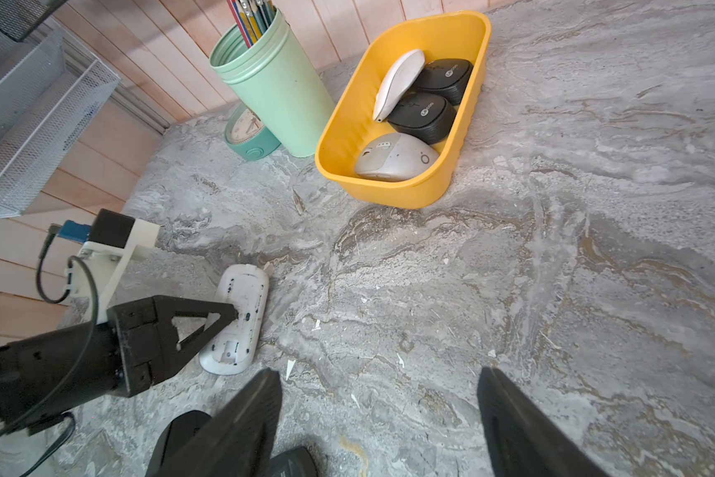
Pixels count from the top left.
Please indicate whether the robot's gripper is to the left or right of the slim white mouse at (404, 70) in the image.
left

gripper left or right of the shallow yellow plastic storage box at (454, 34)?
left

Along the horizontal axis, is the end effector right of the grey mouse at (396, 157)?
No.

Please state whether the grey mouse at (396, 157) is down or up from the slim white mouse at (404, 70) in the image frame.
down

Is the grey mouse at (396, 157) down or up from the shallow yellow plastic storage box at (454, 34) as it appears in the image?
down

